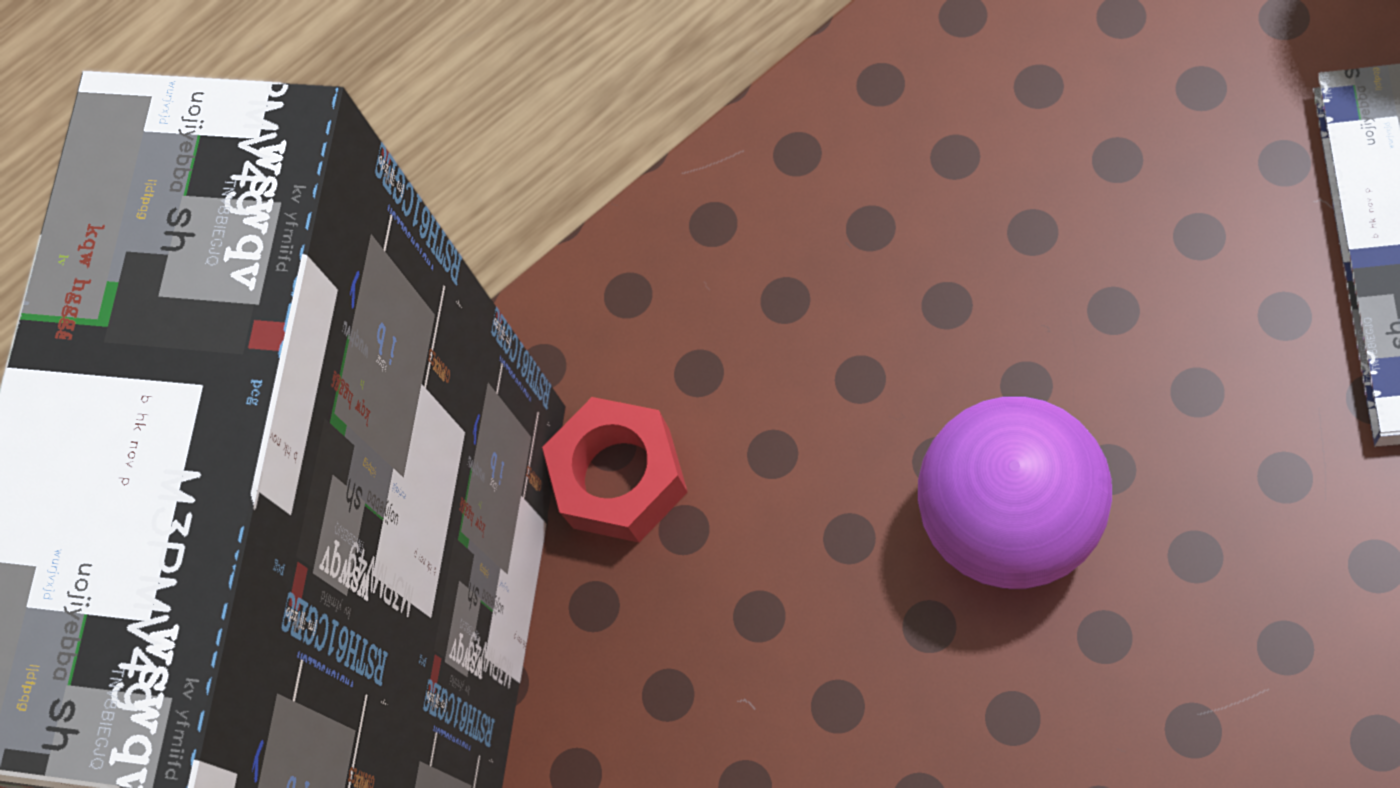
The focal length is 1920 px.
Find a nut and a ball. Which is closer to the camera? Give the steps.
Nut: pixel (593, 438), depth ≈ 61.0 cm
Ball: pixel (1014, 492), depth ≈ 54.0 cm
Compare the depths: 54.0 < 61.0
Answer: ball
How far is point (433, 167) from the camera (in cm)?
170.1
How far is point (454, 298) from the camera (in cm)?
50.5
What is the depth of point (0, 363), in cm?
170.4
